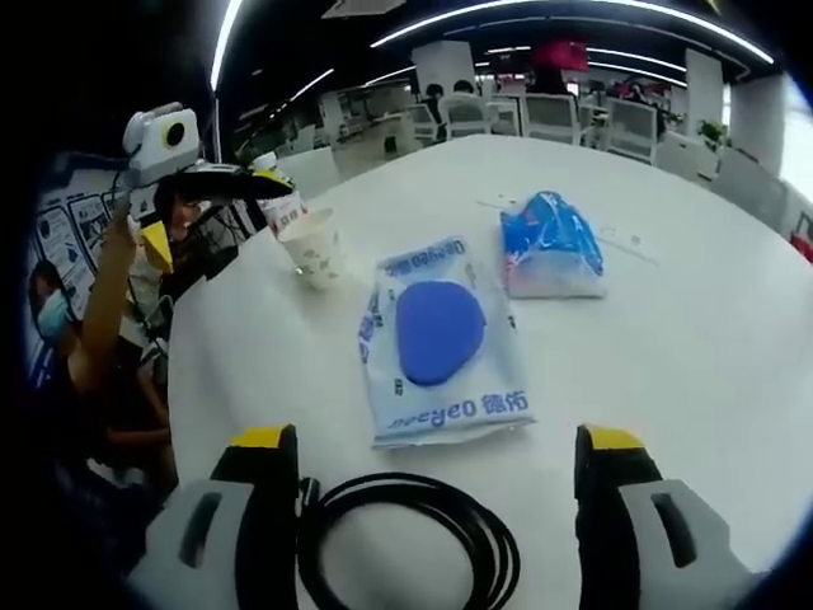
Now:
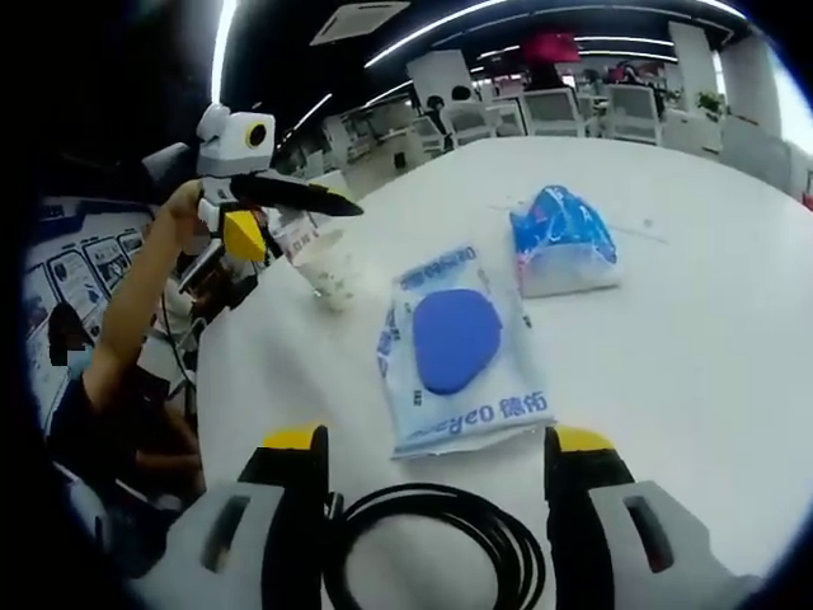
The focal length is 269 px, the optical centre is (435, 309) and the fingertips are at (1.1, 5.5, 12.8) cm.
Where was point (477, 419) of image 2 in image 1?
[459, 413]
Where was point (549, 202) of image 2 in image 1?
[542, 207]
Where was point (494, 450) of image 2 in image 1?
[474, 445]
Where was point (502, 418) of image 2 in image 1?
[484, 414]
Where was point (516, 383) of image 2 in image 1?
[498, 380]
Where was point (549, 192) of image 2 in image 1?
[543, 197]
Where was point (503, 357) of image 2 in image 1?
[486, 354]
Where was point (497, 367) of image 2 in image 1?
[479, 364]
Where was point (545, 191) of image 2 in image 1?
[539, 195]
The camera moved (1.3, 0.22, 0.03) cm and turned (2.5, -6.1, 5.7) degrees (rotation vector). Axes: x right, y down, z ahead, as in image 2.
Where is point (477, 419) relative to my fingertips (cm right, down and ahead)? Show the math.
Match in image 1: (459, 413)
Lens distortion: small
Without the rotation = (459, 413) rotated by (-2.5, 6.1, -5.7) degrees = (500, 424)
Parallax in x = 500 - 477 = 23 px
Pixels from centre = 500 - 435 = 65 px
Depth = (focal length * move right - pixels from centre * move ahead) / parallax = (269 * 1.3 - 65 * 0.03) / 23 = (349.7 - 1.95) / 23 = 347.75 / 23 = 15.1 cm
Right of the camera: about 2.5 cm
Down from the camera: about 6.6 cm
From the fingertips = (right, down, depth) - fingertips = (2.5, 6.6, 15.1) - (1.1, 5.5, 12.8) = (1.4, 1.1, 2.3) cm
Would the fingertips close on that exact spot? no
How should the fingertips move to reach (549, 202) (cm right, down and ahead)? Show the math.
Match in image 1: (542, 207)
Lens distortion: too large to triangulate
Depth: about 25.3 cm
Right of the camera: about 12.2 cm
Down from the camera: about -11.4 cm
From the fingertips = (right, down, depth) - fingertips = (12.2, -11.4, 25.3) - (1.1, 5.5, 12.8) = (11.1, -16.9, 12.5) cm
Would the fingertips close on that exact spot? no
